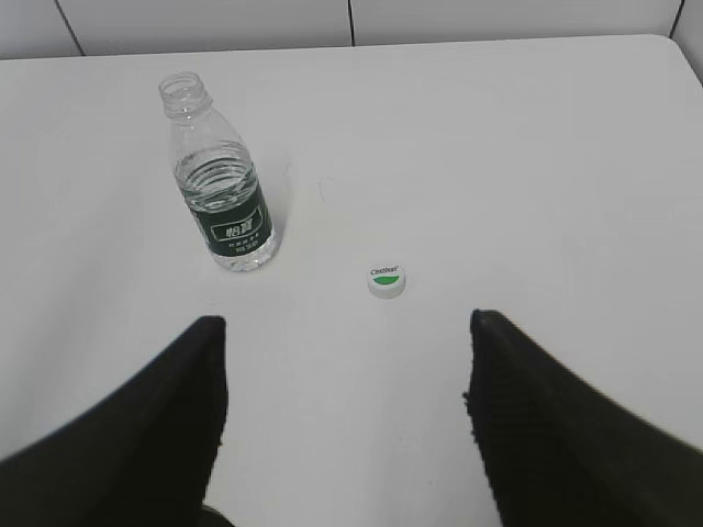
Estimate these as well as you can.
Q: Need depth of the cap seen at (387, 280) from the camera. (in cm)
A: 43.3 cm.
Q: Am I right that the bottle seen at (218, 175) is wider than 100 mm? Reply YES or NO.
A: NO
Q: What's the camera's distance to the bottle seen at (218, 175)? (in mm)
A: Approximately 393 mm.
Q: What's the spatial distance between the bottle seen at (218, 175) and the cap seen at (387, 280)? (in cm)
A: Straight line: 15.4 cm.
